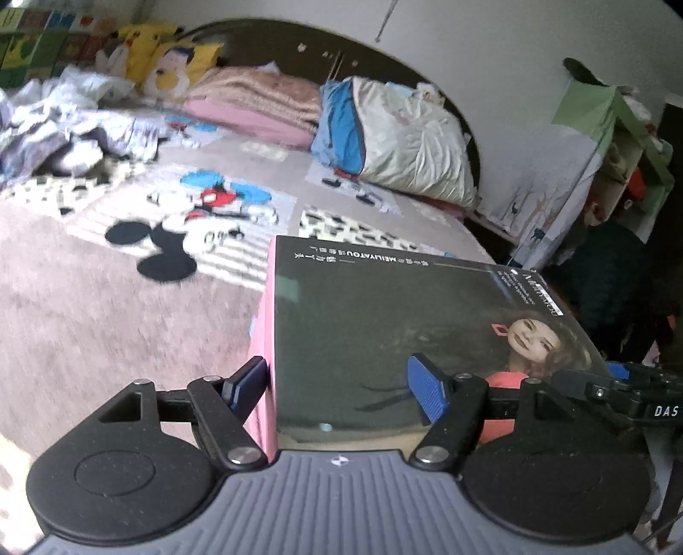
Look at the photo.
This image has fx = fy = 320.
i need the depth for point column 506, row 147
In inches, please. Around 62.9 in
Find the depth of point column 477, row 196. In inches, please. Around 65.7 in
Camera-to-point column 83, row 333 range in inches? Around 8.3 in
